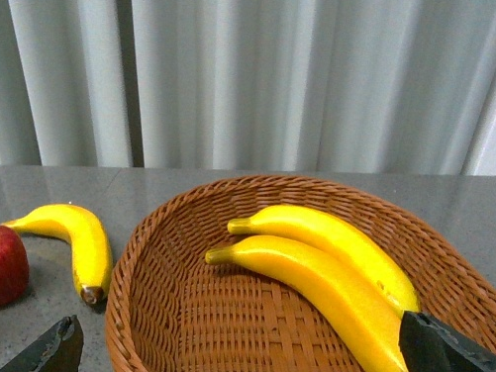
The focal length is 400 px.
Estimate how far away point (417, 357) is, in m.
0.094
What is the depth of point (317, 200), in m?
0.412
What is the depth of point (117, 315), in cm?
24.3
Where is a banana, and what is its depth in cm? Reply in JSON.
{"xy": [321, 230], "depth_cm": 36.6}
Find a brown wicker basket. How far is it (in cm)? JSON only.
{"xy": [233, 368], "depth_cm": 27.4}
